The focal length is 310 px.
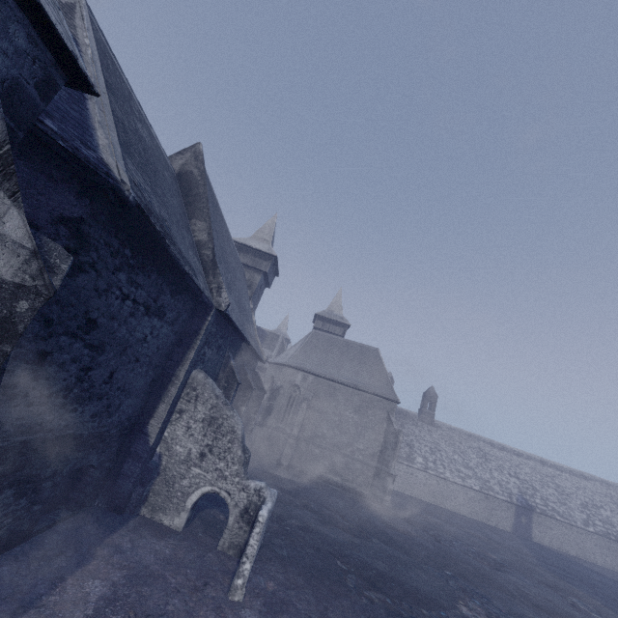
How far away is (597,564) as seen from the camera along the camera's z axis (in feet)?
105

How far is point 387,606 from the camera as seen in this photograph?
9477 mm

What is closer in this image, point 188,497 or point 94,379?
point 94,379

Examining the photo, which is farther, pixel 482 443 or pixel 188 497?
pixel 482 443

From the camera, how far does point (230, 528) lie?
9469 mm

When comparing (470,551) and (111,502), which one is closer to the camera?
(111,502)

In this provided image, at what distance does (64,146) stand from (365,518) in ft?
70.3

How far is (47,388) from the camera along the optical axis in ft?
19.4

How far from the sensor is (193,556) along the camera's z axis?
334 inches

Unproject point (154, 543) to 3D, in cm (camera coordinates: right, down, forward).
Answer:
(-424, 641, 846)

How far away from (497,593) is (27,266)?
67.2 ft

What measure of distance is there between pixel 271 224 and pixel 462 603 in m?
26.8

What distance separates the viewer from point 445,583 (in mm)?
12859

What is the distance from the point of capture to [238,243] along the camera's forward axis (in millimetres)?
25953

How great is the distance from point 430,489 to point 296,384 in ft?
66.6

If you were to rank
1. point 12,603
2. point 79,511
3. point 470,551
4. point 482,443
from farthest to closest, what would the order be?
point 482,443, point 470,551, point 79,511, point 12,603

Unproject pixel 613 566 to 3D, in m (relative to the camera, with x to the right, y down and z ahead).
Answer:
(31.49, 26.60, 31.94)

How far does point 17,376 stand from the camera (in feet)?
17.1

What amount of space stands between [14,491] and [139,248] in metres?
5.36

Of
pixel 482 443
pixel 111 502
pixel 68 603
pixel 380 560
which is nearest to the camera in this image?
pixel 68 603

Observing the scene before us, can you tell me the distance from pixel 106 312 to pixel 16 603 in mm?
5252

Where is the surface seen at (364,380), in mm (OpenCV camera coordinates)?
(4804, 6224, 26734)

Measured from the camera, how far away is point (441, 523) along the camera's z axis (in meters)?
24.5
